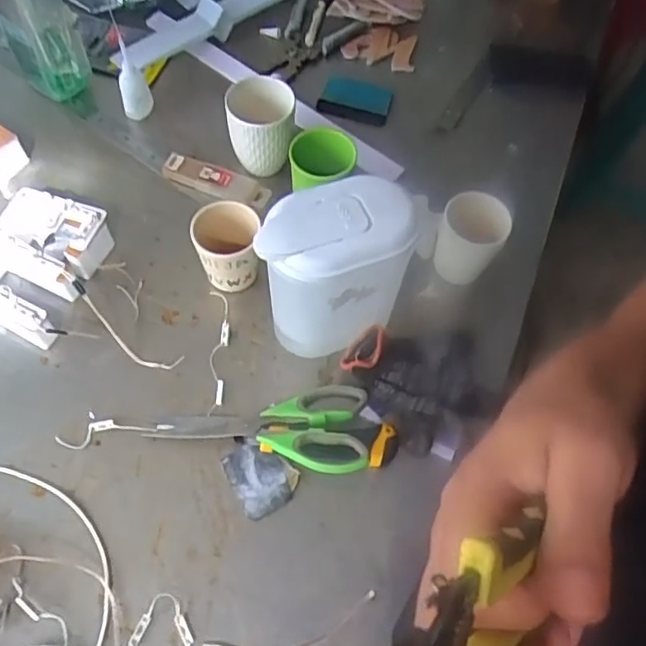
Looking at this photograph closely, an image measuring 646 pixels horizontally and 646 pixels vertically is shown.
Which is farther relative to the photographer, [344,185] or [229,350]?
[229,350]

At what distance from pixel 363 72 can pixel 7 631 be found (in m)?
0.76

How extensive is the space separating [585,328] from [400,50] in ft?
4.39

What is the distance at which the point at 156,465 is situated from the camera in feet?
1.95

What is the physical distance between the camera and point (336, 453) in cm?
58.8

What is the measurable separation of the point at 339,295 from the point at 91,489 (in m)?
0.30

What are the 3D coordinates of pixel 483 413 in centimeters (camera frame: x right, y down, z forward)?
(16.3, 9.2, 61.8)

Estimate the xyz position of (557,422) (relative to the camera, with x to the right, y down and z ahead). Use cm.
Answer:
(8.6, 3.6, 22.2)

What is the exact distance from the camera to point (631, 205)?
1.70 meters

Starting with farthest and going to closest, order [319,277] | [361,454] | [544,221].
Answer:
[544,221], [361,454], [319,277]

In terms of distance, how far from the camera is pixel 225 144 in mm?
819

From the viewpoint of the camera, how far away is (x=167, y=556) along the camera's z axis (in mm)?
558

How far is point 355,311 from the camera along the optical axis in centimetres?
58.8

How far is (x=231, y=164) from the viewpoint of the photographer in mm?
827

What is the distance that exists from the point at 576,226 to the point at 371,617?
1.35 metres

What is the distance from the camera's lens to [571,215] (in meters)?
1.58

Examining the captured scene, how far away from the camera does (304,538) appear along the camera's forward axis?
58.1 cm

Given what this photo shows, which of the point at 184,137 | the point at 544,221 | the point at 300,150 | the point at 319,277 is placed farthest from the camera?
the point at 544,221

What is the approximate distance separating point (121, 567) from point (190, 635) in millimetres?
87

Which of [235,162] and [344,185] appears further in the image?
[235,162]

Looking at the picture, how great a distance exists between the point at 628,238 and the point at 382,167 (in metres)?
1.25

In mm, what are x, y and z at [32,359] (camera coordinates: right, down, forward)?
(-314, 39, 659)
